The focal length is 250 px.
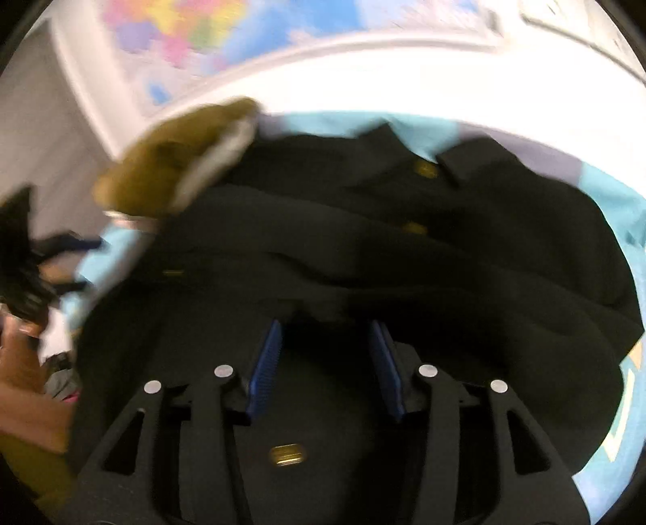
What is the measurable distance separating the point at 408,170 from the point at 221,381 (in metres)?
0.220

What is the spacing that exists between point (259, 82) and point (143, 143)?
227 mm

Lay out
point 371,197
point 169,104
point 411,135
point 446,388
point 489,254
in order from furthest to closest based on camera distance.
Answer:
point 169,104
point 411,135
point 371,197
point 489,254
point 446,388

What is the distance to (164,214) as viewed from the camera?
10.63 inches

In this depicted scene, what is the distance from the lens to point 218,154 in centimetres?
31.1

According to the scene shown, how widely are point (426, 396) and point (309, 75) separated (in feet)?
1.313

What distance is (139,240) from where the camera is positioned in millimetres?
348

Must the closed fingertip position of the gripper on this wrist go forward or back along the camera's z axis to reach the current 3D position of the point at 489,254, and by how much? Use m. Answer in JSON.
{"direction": "forward", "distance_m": 0.023}

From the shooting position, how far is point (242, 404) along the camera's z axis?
0.066 m

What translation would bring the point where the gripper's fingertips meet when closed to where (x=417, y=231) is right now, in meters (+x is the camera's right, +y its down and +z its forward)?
(0.074, -0.061, 0.059)

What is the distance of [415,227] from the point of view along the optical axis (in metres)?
0.191

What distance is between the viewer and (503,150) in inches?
6.62

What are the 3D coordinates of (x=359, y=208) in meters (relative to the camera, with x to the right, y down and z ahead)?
(0.032, -0.047, 0.215)

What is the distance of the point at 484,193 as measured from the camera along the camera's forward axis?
6.65 inches

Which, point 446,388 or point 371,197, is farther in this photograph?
point 371,197

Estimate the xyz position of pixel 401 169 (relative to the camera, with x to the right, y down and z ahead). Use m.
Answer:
(0.074, -0.088, 0.215)

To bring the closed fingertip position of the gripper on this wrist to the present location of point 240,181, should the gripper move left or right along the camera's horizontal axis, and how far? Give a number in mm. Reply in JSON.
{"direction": "left", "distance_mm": 106}

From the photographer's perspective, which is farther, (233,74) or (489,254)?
(233,74)

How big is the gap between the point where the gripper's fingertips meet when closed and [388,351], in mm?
45

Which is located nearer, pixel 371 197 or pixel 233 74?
pixel 371 197

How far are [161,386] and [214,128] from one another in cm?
33.9

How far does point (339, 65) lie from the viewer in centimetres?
26.3

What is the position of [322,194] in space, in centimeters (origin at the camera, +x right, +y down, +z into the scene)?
(0.0, -6.6, 23.6)

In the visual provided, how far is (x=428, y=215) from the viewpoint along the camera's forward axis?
19.1 centimetres

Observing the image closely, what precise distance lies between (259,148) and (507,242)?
0.323 metres

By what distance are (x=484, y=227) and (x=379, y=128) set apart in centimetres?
16.2

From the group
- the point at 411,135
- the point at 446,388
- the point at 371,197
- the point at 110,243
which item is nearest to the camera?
the point at 446,388
